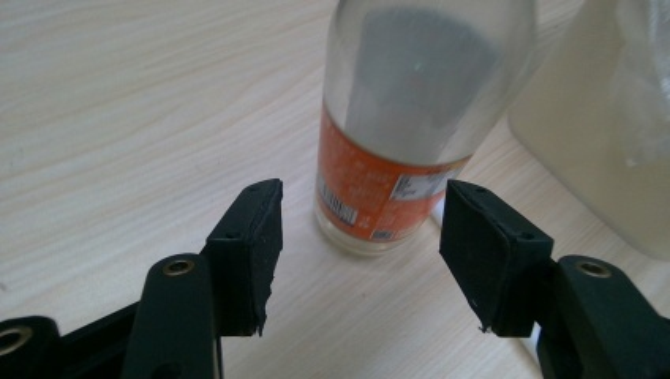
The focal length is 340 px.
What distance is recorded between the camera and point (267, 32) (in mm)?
286

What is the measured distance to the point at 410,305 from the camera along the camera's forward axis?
182 millimetres

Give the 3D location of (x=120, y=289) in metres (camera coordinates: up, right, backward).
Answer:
(-0.051, -0.108, -0.173)

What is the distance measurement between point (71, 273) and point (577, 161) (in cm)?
29.8

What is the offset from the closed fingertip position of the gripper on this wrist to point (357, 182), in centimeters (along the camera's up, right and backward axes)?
(0.9, -0.1, -1.9)

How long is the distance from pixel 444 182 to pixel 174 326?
4.15 inches

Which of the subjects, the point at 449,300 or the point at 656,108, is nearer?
the point at 656,108

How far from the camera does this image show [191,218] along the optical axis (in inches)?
7.71

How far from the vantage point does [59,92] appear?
0.764ft

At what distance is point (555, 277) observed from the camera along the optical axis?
0.070 meters

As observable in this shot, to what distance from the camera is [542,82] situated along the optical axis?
216mm

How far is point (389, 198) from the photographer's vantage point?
132 millimetres

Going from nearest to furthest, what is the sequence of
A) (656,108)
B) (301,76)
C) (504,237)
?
1. (504,237)
2. (656,108)
3. (301,76)

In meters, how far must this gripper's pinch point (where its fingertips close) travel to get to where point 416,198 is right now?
0.030

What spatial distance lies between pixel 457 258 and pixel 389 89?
52 millimetres

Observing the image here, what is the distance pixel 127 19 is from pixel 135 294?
230 mm

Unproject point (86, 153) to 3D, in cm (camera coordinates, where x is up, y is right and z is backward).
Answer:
(2.2, -15.3, -21.1)

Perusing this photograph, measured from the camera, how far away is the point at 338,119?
4.65 inches

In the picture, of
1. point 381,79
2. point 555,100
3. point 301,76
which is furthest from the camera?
point 301,76

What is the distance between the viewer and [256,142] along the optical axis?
0.227 metres

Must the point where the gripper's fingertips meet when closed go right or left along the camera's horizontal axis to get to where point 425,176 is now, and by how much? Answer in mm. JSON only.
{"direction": "right", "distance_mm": 20}

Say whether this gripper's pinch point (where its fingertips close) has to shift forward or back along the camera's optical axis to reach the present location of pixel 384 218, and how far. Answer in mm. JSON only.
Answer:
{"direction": "forward", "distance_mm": 33}

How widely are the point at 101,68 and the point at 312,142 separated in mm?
166

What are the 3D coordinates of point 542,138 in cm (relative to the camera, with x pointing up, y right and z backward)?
(3.4, 14.2, -23.0)

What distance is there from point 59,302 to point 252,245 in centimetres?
15.6

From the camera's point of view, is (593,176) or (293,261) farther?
(593,176)

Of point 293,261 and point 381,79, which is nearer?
point 381,79
